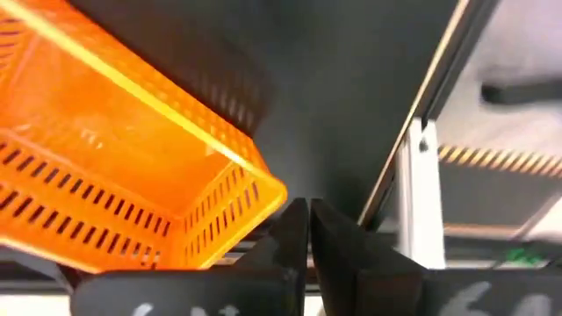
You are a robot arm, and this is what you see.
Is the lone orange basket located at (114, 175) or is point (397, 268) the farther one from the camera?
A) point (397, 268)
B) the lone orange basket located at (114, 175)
B
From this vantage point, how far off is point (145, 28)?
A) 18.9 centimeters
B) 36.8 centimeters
A
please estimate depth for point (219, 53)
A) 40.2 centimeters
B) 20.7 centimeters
B
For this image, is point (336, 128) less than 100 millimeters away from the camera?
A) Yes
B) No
B
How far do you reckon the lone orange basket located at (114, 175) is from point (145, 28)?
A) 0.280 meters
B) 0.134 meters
B
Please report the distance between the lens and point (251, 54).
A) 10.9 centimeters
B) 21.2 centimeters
B
